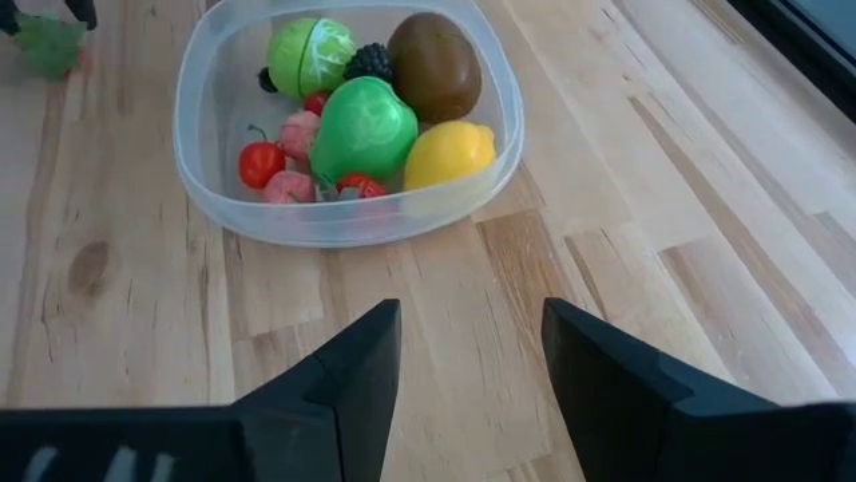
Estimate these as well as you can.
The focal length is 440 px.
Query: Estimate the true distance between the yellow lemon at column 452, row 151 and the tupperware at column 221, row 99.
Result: 164 mm
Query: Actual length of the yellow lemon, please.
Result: 44 mm
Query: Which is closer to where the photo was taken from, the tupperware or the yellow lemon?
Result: The yellow lemon
